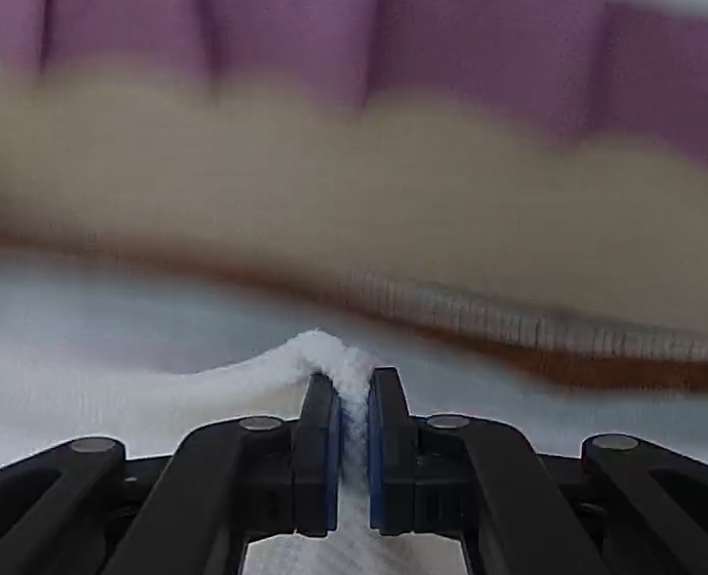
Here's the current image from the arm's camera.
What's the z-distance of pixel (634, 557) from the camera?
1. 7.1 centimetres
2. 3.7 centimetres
1
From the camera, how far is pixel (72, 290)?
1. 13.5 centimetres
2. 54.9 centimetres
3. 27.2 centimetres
3
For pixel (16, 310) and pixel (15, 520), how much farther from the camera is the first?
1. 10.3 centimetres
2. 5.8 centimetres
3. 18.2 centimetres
3
